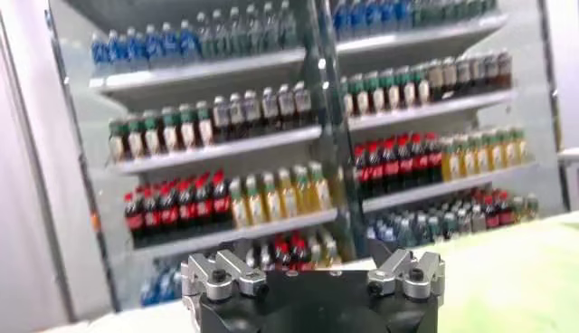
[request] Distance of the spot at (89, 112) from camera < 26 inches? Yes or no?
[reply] No
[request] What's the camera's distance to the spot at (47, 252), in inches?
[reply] 56.8 inches
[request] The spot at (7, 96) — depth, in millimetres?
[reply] 1409 millimetres
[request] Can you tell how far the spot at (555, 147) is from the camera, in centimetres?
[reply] 135.6 centimetres
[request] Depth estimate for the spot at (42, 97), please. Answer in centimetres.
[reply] 146.1 centimetres
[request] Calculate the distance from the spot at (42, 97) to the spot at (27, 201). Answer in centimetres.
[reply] 51.2 centimetres
